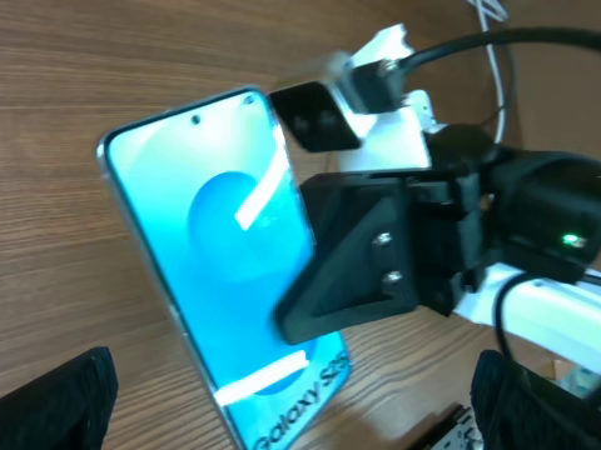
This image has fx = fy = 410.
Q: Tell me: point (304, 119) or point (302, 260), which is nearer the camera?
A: Closer: point (302, 260)
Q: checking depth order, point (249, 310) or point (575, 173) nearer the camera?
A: Point (249, 310) sits closer.
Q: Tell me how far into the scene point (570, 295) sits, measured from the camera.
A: It's roughly 250 mm from the lens.
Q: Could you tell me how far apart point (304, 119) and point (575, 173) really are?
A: About 136 mm apart.
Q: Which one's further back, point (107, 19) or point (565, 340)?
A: Probably point (107, 19).
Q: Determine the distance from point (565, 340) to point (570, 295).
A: It's about 29 mm.
